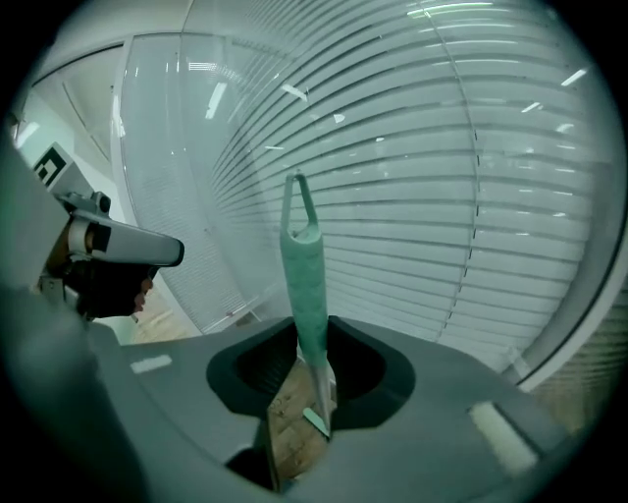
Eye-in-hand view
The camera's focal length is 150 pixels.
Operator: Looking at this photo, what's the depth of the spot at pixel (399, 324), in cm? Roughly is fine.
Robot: It's about 22cm away.
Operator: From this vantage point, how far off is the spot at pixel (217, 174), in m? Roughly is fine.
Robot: Depth: 0.45m.
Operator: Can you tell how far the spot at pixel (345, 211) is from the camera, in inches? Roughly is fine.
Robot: About 8in from the camera.
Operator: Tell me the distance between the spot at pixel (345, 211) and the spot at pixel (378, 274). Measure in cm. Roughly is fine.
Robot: Looks like 11cm.
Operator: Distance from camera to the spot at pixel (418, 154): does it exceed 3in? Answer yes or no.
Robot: Yes
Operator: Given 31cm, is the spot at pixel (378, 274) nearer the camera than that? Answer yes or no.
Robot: Yes
